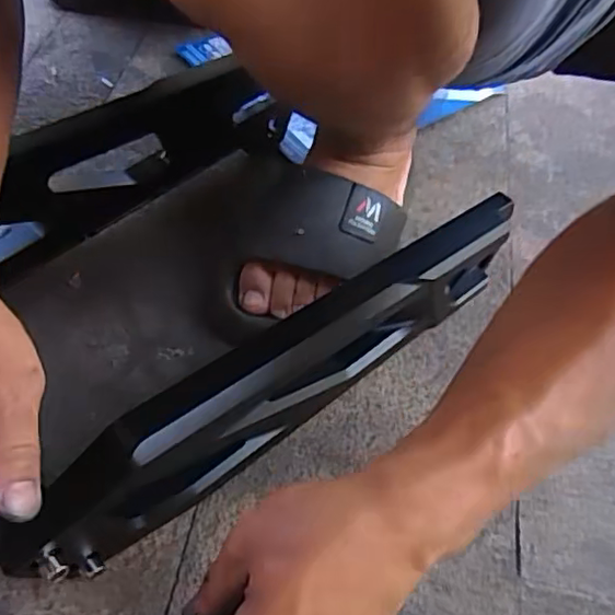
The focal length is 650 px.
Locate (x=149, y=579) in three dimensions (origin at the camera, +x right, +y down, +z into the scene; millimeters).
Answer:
(-94, 162, 370)

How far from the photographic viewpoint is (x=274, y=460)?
427 mm

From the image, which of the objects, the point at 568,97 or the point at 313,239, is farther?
the point at 568,97

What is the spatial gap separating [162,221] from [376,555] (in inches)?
16.20

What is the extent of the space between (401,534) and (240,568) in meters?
0.068

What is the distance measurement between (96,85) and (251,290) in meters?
0.340

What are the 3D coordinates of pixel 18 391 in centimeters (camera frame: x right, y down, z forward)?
(-12.2, 3.5, 26.5)

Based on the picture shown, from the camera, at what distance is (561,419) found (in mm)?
259

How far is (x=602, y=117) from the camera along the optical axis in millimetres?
720

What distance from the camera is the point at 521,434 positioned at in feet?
0.830

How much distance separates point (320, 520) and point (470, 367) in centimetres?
9.2

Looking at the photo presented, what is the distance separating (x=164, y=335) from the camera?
0.480 meters

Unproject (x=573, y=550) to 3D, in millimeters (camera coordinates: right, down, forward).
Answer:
(166, 153, 409)

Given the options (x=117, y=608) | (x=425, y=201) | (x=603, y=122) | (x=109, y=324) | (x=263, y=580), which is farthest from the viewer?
(x=603, y=122)

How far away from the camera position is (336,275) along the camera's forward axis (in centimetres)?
48.5

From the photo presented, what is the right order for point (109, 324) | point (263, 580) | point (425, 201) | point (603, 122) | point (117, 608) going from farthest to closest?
1. point (603, 122)
2. point (425, 201)
3. point (109, 324)
4. point (117, 608)
5. point (263, 580)

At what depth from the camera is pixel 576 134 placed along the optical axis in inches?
27.17

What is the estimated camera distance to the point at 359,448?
0.440 meters

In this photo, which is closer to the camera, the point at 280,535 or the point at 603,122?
the point at 280,535

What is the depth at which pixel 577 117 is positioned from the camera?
713mm

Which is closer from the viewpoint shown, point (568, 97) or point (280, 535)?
point (280, 535)

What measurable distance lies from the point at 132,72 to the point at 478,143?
0.359 metres
